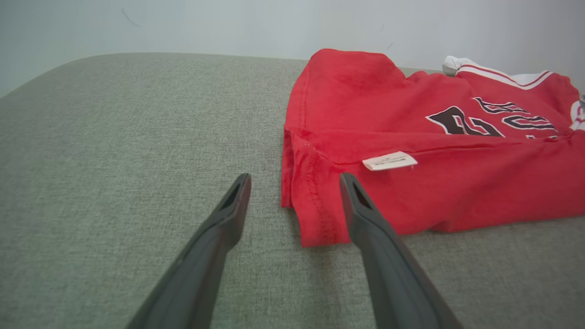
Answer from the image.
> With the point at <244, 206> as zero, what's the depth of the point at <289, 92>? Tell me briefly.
13.8 cm more distance.
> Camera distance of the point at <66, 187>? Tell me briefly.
13.2 cm from the camera.
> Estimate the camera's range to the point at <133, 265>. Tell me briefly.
About 10.8 cm.
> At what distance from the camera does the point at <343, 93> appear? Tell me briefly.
I'd say 21.7 cm.
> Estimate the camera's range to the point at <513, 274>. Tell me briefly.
I'd say 12.0 cm.
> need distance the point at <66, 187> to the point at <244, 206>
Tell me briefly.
Approximately 12.9 cm.
